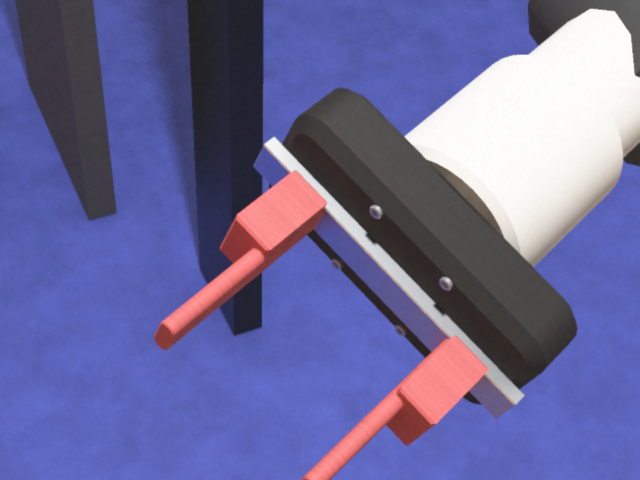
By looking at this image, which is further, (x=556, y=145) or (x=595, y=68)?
(x=595, y=68)

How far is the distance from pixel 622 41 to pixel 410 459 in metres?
1.03

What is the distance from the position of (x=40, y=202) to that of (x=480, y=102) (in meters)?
1.38

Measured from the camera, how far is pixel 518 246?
423 mm

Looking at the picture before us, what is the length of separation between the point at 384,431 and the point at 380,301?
105.3 cm

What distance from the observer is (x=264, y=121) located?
6.187 feet

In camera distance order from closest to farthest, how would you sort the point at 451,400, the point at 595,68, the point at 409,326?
the point at 451,400, the point at 409,326, the point at 595,68

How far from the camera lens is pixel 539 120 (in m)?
0.44

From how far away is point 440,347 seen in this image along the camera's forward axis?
414 millimetres

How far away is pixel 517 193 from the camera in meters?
0.42

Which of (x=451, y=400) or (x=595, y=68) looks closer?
(x=451, y=400)

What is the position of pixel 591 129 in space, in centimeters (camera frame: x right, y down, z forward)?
(10.0, -4.1, 44.5)

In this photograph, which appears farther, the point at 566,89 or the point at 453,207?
the point at 566,89

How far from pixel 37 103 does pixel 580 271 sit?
86.6 cm

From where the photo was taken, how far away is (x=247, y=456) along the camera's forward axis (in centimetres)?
144.3

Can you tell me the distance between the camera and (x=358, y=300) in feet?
5.34

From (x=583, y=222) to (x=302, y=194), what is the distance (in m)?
1.39

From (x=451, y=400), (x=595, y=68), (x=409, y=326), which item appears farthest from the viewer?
(x=595, y=68)

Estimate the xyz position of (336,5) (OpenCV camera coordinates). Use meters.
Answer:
(0.029, -0.410, 2.117)

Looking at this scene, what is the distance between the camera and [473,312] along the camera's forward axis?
409mm

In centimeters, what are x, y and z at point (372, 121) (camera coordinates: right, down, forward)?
(1.8, -4.1, 42.0)

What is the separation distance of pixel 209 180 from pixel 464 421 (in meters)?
0.43

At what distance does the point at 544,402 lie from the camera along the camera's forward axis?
151.7 centimetres
